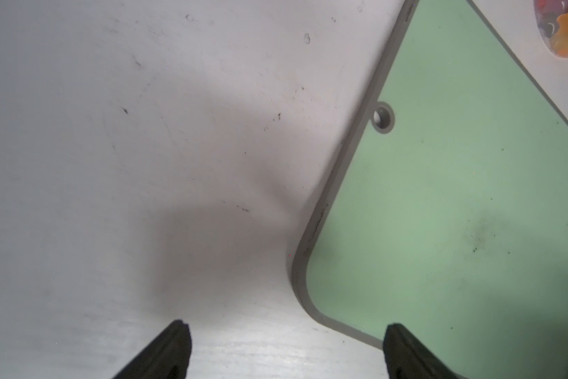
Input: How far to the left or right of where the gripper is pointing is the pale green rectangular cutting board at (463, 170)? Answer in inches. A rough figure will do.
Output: 5 inches right
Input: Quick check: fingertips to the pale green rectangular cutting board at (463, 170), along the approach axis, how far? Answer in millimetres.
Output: ~99 millimetres
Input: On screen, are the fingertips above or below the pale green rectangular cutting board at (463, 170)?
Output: below
